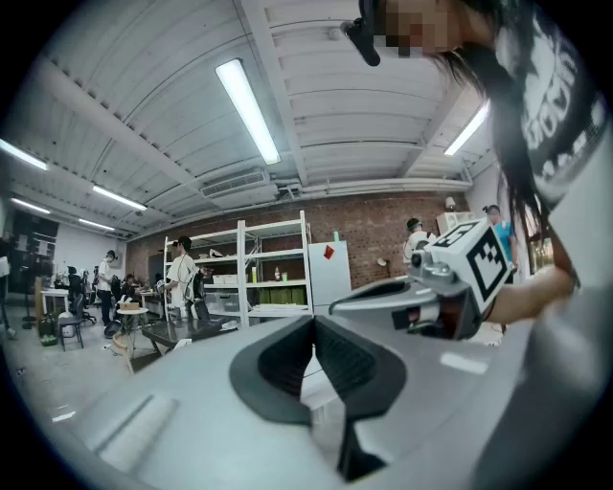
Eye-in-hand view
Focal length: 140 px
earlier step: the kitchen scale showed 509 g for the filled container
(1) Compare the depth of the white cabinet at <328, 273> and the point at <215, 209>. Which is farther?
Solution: I think the point at <215, 209>.
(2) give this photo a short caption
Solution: a gripper's-eye view of a busy workshop.
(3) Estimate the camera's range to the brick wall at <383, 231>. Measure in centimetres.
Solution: Somewhere near 255 centimeters.
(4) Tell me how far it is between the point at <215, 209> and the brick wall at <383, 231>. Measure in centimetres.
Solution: I'd say 374 centimeters.
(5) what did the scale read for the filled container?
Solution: 509 g
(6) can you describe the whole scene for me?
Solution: it's a fisheye view of a big workshop-like room with a white beamed ceiling, strip lights and a brick wall at the back. a pair of dark gripper jaws sits over a pale surface up front, with someone leaning in on the right near a black-and-white marker cube. white shelves, desks and several other people are in the background.
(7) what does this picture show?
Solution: a wide-angle view past dark gripper jaws into a busy workspace with people, white shelving and a brick wall.
